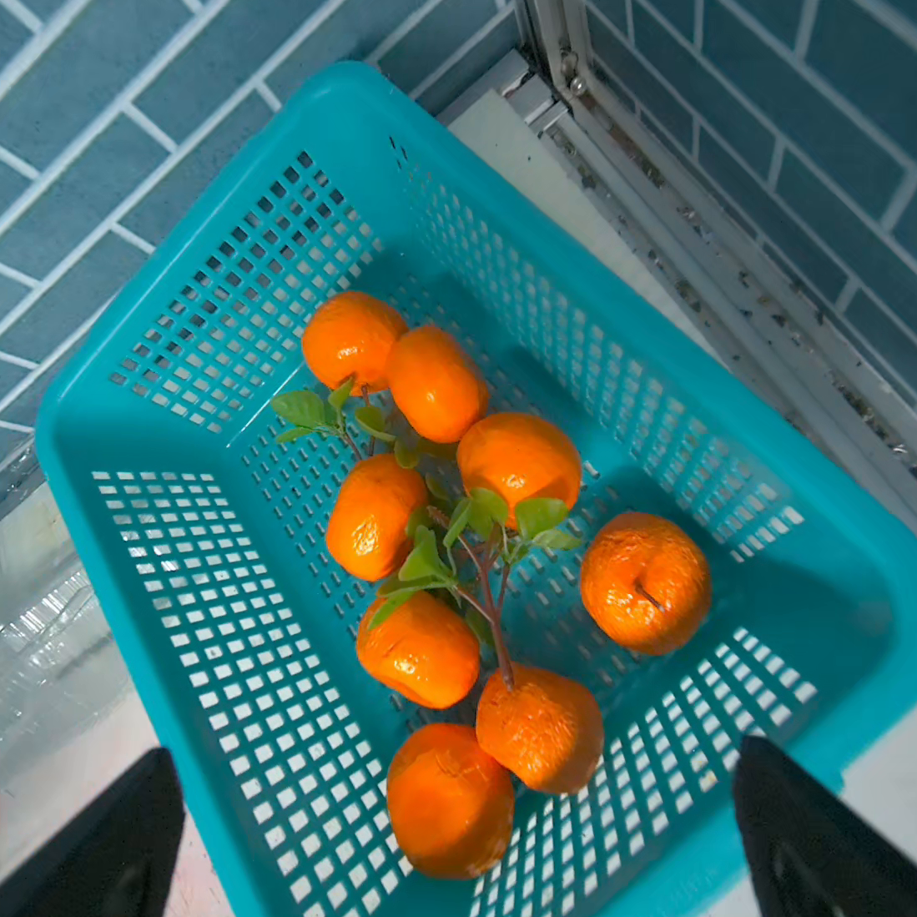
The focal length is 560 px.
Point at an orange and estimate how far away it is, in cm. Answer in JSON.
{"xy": [448, 790], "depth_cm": 25.1}
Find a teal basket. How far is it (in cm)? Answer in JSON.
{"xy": [354, 199], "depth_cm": 33.8}
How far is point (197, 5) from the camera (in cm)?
28.4
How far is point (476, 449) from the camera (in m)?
0.276
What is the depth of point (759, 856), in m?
0.086
